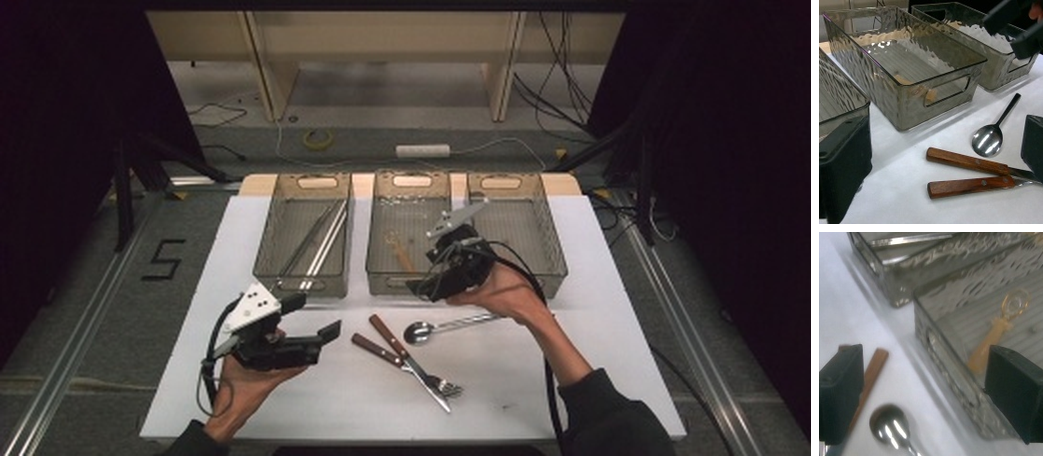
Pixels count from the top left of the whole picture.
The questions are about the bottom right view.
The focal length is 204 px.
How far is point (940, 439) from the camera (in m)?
0.20
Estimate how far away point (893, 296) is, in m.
0.26
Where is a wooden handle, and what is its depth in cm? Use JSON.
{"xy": [871, 374], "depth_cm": 23.0}
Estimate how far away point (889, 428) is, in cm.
21.0
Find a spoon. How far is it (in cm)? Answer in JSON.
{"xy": [892, 427], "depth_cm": 21.1}
